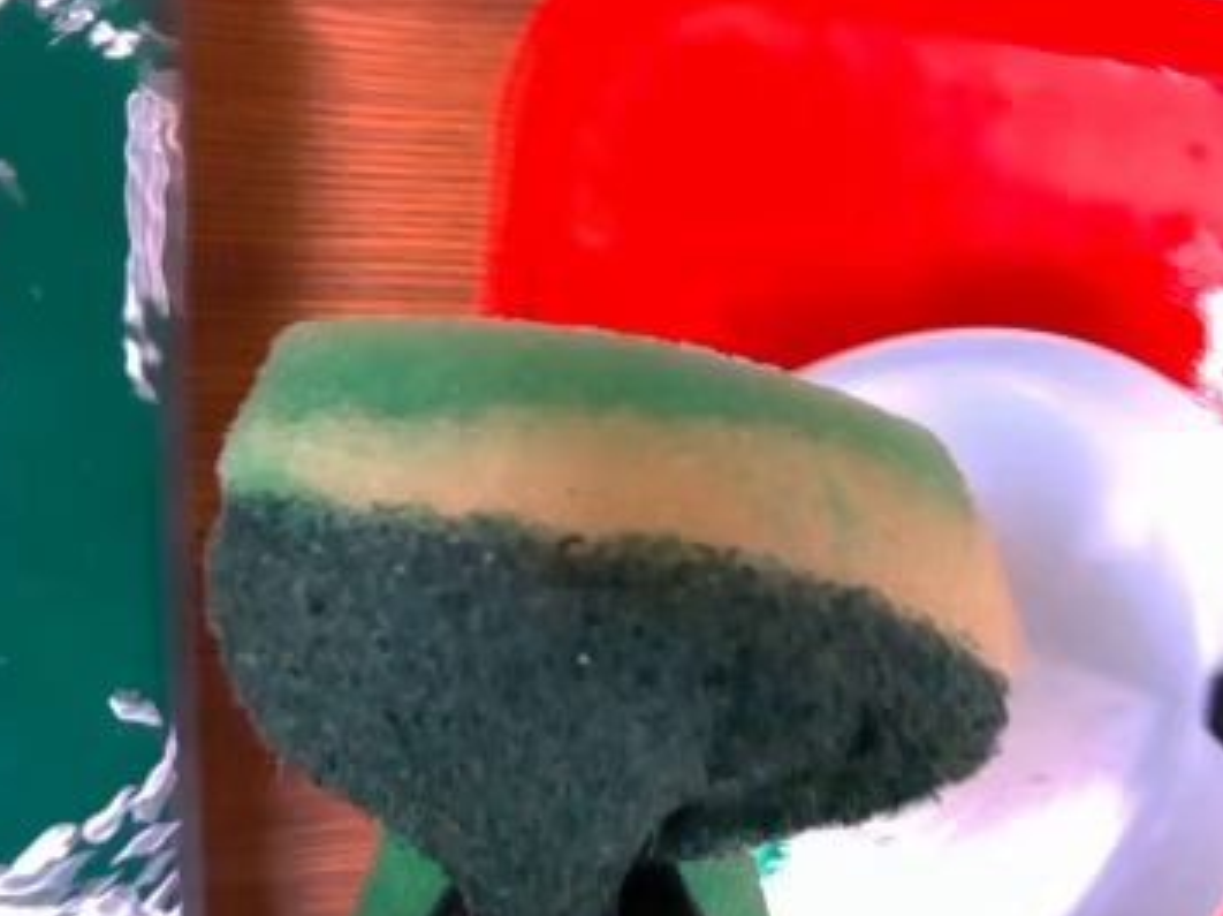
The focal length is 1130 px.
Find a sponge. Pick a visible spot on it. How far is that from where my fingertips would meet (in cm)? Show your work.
Where the fingertips would meet: pixel (561, 901), depth ≈ 9.5 cm
Sponge: pixel (613, 617), depth ≈ 7.1 cm
Forward = object depth - fingertip depth = 7.1 - 9.5 = -2.4 cm
Right of the fingertips ≈ 0.3 cm
Down from the fingertips ≈ -2.7 cm
Total distance = √(forward² + right² + down²) = √((-2.4)² + 0.3² + (-2.7)²) = 3.6 cm
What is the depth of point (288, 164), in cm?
20.2
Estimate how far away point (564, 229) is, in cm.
21.3
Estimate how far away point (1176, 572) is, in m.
0.254
